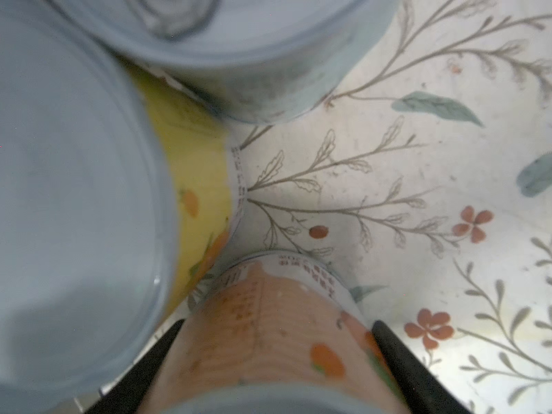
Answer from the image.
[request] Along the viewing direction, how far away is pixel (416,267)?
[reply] 99 mm
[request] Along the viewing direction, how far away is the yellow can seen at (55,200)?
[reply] 42 mm
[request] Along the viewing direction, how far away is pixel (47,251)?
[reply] 43 mm
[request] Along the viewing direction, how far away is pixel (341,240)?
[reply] 100 mm
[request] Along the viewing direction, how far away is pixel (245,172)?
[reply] 98 mm
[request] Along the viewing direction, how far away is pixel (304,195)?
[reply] 98 mm
